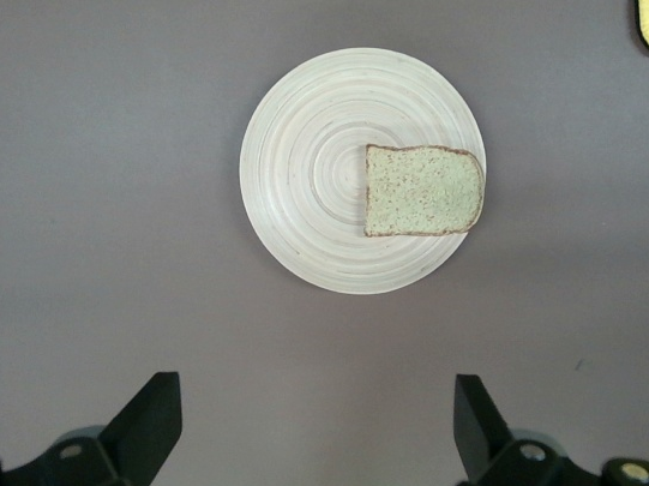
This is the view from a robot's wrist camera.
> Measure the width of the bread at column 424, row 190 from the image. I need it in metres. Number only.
0.140
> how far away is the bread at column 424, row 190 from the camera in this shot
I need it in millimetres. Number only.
570
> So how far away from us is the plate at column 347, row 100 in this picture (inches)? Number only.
22.7
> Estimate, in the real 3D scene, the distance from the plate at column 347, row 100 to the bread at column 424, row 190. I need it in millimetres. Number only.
147
